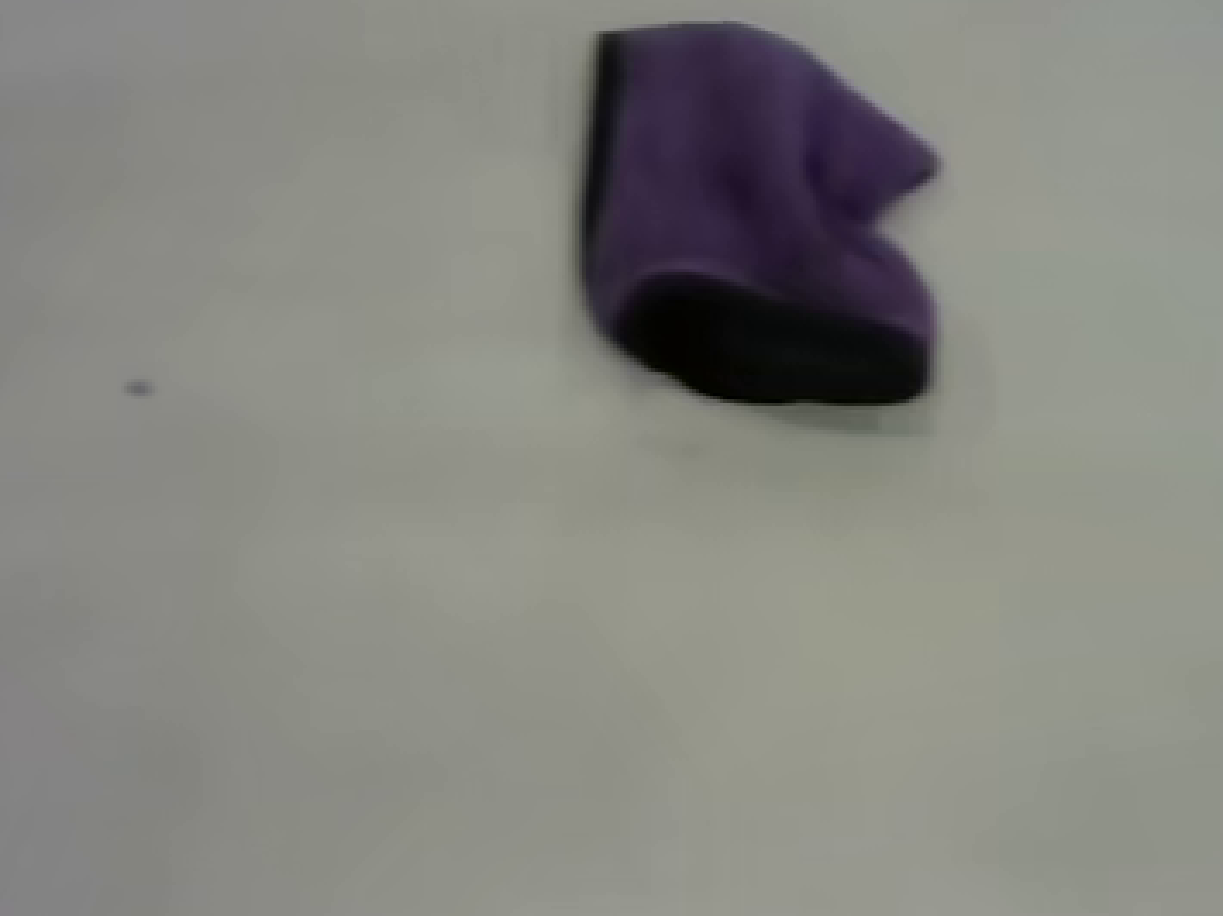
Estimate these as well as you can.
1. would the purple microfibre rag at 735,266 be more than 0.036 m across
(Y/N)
Y
